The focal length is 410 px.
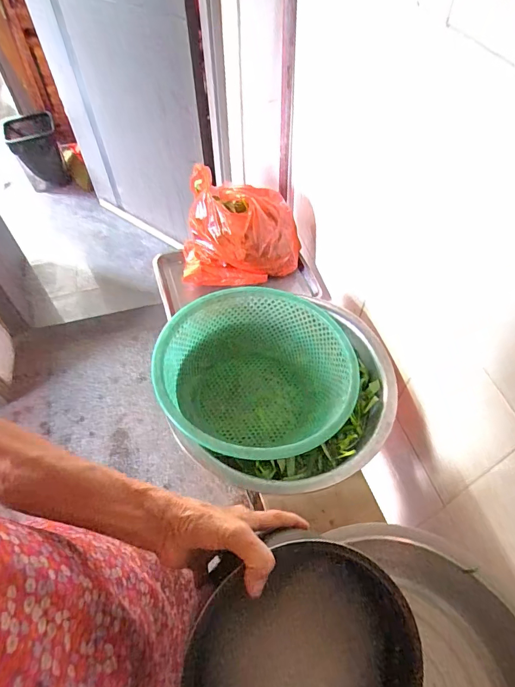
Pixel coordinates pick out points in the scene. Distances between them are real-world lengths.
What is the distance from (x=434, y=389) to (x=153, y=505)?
991mm

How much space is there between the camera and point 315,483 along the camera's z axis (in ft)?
2.14

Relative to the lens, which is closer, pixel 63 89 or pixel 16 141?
pixel 63 89

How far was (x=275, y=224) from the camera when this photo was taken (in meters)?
0.95

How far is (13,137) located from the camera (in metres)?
2.30

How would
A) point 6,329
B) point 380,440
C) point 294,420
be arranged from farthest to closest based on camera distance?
point 6,329 → point 294,420 → point 380,440

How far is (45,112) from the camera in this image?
221.8 cm

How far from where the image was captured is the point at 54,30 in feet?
6.30

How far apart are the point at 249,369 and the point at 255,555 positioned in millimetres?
539

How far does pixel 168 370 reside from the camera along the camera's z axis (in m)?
0.74

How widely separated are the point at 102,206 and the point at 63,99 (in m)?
0.60

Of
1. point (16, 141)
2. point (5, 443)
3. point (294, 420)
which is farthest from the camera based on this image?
point (16, 141)

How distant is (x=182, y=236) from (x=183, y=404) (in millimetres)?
1484

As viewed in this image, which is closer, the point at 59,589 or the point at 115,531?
the point at 59,589

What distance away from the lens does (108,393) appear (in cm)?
148.2

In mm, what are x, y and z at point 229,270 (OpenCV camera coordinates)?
(-68, -177, 1000)

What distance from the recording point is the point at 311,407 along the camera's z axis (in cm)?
79.4

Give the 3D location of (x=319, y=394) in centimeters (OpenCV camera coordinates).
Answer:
(12.0, 9.9, 80.0)

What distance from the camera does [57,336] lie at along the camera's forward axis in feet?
5.39

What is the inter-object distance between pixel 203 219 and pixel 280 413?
49.6cm

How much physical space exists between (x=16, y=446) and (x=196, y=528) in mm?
169

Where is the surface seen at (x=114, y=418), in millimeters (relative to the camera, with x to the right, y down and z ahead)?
(-493, 260, 1419)

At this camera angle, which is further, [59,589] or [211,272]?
[211,272]
